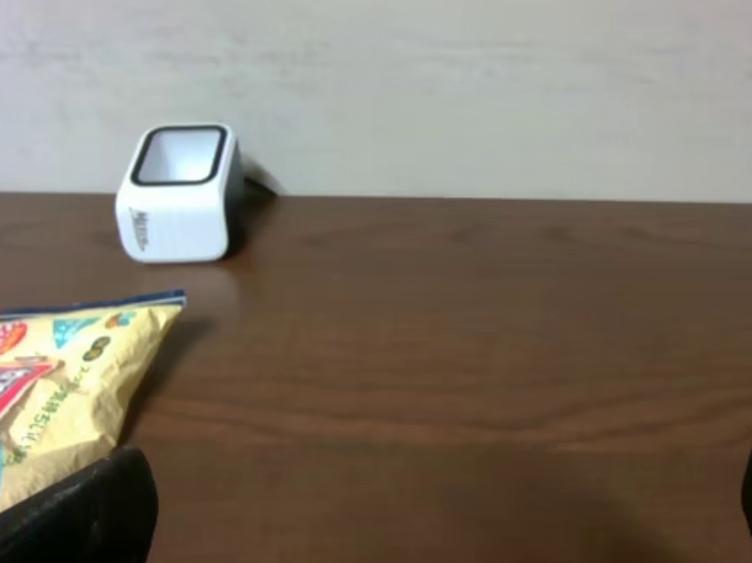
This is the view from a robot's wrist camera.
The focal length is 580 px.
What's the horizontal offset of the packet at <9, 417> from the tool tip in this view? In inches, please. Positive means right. -8.8
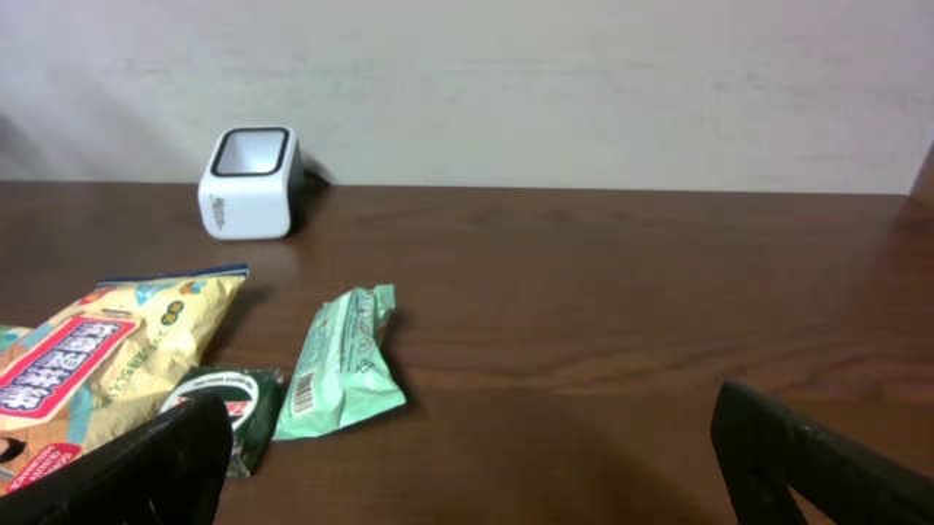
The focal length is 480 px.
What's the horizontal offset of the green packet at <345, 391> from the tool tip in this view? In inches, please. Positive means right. -2.8
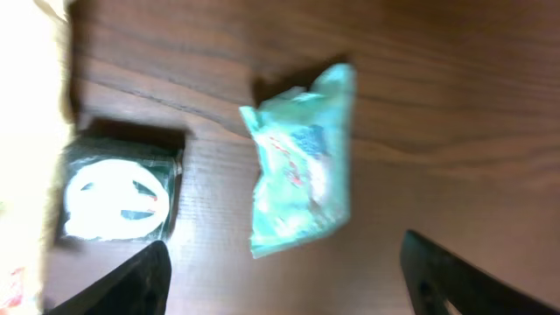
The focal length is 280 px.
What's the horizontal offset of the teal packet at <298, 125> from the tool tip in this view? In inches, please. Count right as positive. +0.5
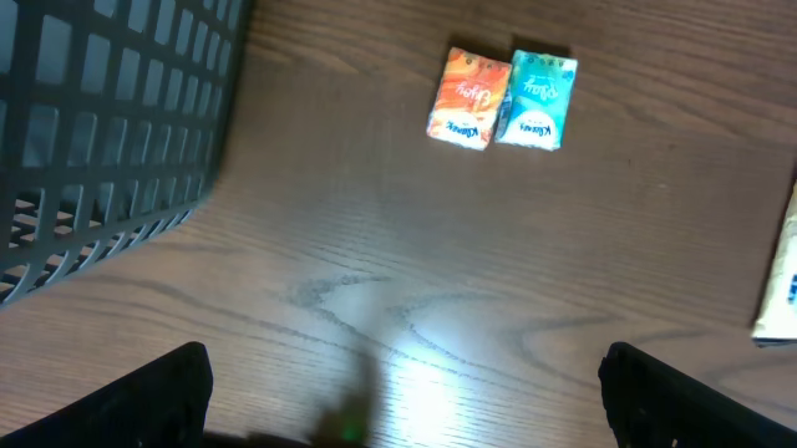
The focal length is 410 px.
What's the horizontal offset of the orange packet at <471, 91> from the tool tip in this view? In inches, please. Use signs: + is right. +2.2
